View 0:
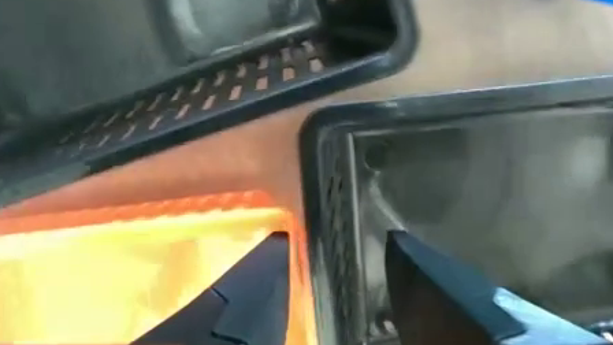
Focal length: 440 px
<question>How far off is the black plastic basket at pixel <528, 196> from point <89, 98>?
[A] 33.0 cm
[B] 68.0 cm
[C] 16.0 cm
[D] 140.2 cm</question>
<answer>[C] 16.0 cm</answer>
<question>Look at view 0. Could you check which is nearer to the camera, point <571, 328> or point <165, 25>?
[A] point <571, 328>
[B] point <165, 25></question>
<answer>[A] point <571, 328></answer>
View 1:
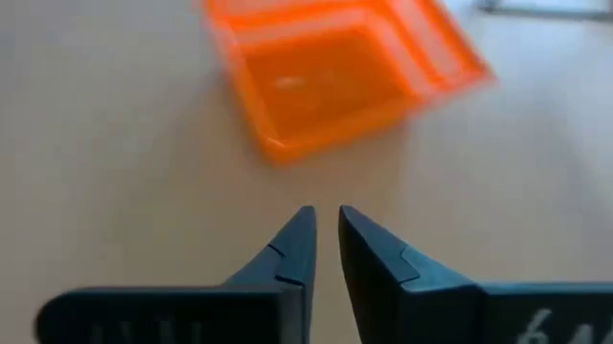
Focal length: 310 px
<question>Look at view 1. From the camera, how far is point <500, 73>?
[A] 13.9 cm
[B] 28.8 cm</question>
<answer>[B] 28.8 cm</answer>
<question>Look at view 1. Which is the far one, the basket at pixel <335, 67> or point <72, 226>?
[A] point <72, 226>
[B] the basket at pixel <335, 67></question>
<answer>[B] the basket at pixel <335, 67></answer>
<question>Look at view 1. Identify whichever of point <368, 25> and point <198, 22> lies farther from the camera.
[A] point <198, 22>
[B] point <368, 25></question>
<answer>[B] point <368, 25></answer>
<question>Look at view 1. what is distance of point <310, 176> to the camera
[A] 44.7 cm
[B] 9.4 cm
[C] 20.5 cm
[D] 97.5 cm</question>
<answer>[C] 20.5 cm</answer>
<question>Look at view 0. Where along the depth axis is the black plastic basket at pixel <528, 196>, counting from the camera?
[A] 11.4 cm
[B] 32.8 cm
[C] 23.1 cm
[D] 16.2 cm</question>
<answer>[D] 16.2 cm</answer>
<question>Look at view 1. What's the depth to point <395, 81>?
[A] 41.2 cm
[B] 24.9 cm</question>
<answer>[B] 24.9 cm</answer>
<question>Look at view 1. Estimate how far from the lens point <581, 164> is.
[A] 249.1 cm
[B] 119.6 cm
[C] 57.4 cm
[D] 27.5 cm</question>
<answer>[D] 27.5 cm</answer>
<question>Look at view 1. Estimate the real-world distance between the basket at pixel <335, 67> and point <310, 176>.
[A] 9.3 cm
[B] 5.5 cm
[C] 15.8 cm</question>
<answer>[A] 9.3 cm</answer>
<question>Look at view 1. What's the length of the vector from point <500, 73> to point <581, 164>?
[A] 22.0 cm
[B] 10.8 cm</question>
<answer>[B] 10.8 cm</answer>
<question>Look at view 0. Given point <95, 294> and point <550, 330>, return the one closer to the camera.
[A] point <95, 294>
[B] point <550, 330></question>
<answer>[B] point <550, 330></answer>
